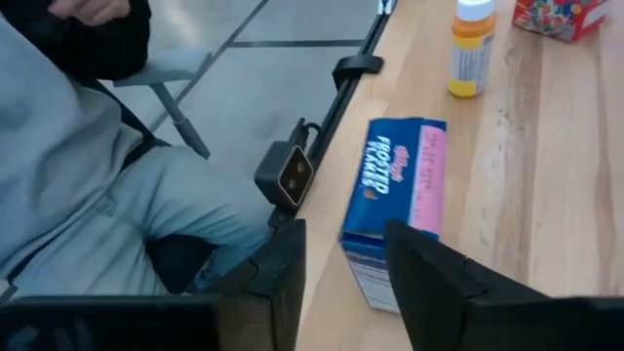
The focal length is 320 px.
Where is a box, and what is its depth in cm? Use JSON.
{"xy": [396, 211], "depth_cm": 12.8}
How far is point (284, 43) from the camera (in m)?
2.13
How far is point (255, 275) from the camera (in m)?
0.07
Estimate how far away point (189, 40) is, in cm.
257.1
